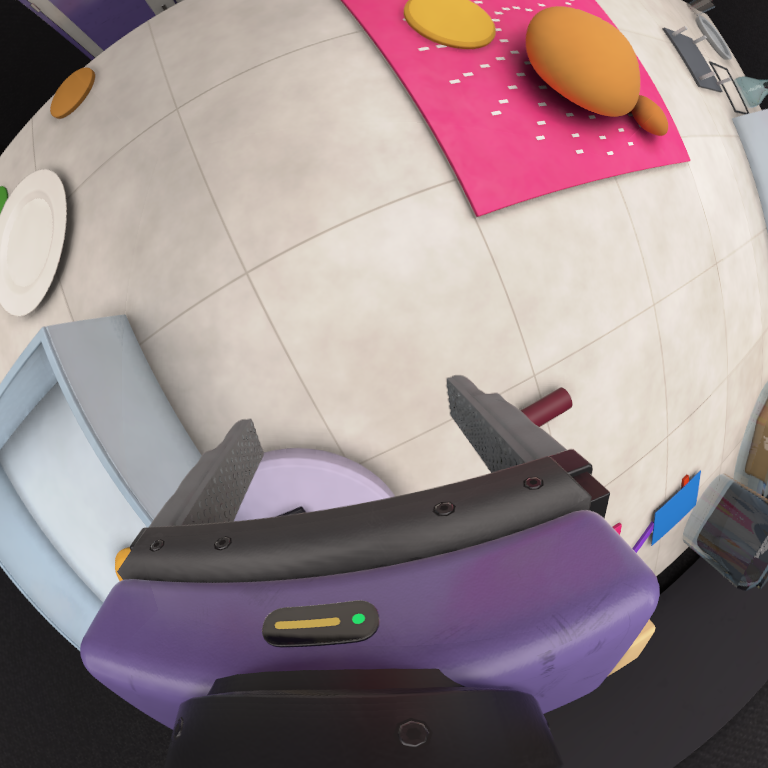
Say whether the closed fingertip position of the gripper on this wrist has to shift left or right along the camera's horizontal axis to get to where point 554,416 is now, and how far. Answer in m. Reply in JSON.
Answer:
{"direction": "right", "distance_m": 0.267}

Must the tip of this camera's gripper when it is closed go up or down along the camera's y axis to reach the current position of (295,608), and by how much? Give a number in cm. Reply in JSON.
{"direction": "down", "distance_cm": 1.8}

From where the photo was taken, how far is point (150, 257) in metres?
0.356

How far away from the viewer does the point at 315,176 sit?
1.182 feet

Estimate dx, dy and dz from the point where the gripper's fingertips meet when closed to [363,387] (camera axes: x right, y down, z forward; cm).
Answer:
(-0.8, -1.4, 25.1)

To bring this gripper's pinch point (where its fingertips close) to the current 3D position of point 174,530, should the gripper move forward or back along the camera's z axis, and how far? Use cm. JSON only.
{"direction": "back", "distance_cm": 11.4}

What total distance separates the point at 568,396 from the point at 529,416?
0.231 feet

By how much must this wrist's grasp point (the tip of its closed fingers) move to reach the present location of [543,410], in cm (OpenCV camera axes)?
(24.6, 1.9, 25.5)

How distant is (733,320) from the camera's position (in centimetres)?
49.8

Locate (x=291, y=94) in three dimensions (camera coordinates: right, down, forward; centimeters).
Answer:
(-12.6, -39.5, 32.2)

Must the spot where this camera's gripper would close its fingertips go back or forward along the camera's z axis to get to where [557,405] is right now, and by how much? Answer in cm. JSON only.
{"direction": "forward", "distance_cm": 25.4}

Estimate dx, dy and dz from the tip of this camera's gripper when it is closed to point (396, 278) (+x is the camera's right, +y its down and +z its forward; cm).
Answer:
(3.4, -15.1, 22.1)

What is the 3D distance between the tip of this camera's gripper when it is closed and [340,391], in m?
0.252

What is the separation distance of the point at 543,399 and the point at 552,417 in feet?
0.098

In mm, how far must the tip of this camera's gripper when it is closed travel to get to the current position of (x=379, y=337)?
250

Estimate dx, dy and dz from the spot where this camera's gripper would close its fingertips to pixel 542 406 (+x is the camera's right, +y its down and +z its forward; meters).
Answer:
(0.246, 0.013, 0.258)

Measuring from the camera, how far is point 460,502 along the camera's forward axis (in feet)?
0.218

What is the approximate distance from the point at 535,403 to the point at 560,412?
0.137 feet

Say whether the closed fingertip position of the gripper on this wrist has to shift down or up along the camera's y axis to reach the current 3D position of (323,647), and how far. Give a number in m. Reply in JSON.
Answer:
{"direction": "down", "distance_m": 0.020}

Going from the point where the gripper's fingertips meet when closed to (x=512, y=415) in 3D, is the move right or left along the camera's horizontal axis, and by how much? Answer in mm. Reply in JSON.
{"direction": "right", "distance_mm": 68}
